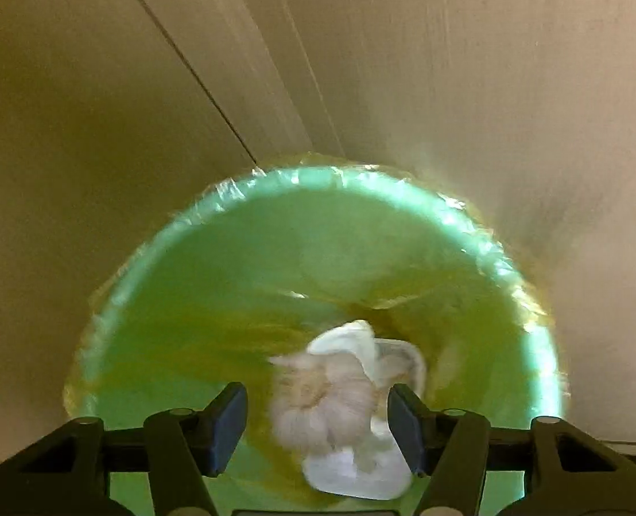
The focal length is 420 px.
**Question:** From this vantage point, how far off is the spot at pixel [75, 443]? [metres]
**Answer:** about 0.072 m

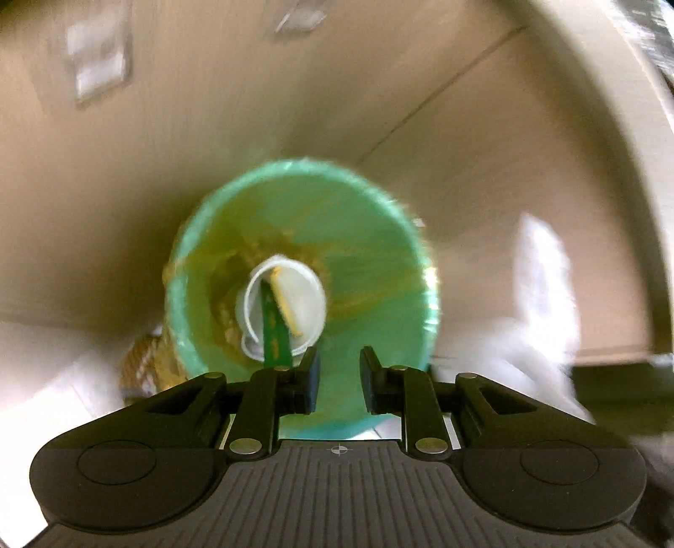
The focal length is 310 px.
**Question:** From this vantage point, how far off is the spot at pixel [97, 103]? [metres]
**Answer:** about 0.101 m

